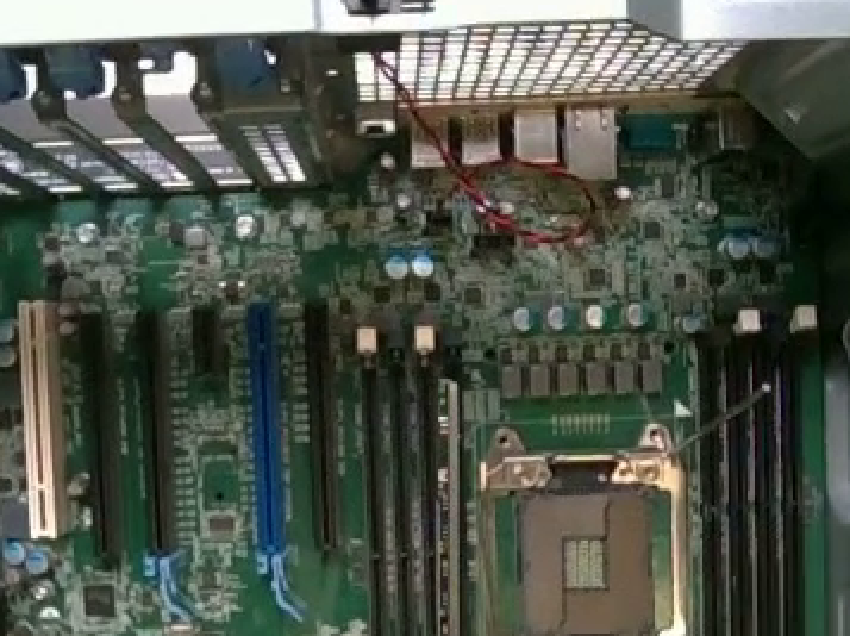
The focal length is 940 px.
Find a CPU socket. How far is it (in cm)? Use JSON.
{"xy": [584, 530], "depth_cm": 35.0}
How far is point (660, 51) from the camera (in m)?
0.267
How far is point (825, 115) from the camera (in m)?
0.266
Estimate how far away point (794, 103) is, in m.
0.271
